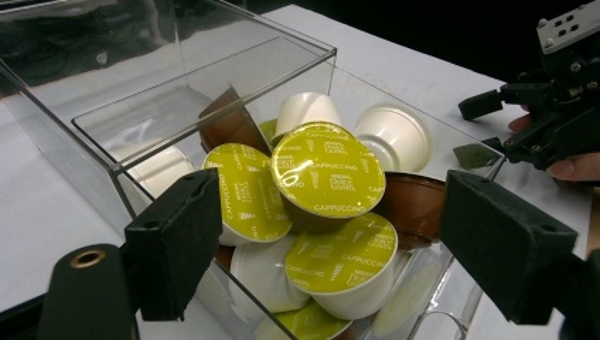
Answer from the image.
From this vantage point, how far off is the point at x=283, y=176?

0.130 metres.

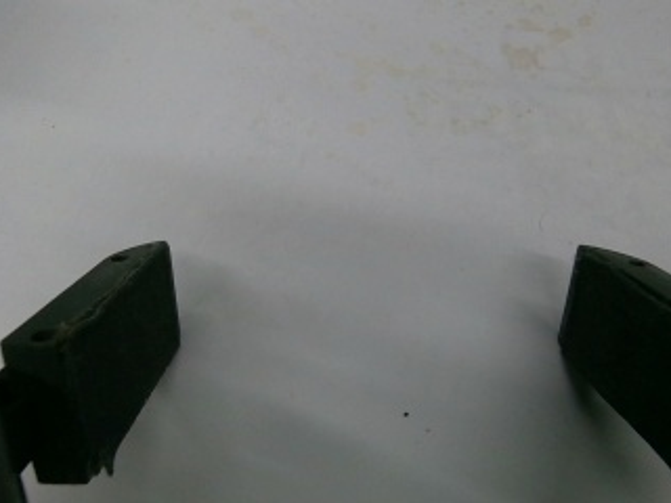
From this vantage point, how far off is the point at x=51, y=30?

0.170 metres.

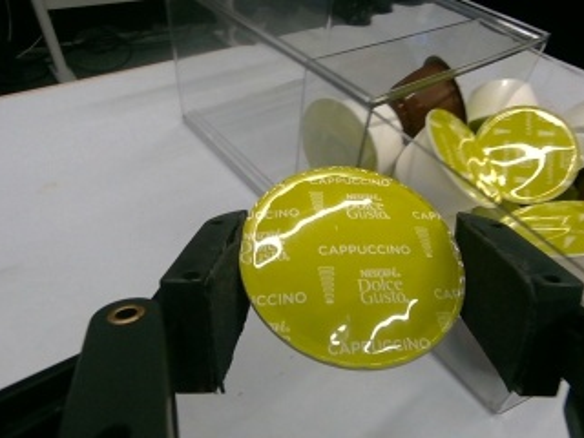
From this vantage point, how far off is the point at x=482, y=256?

0.084 metres.

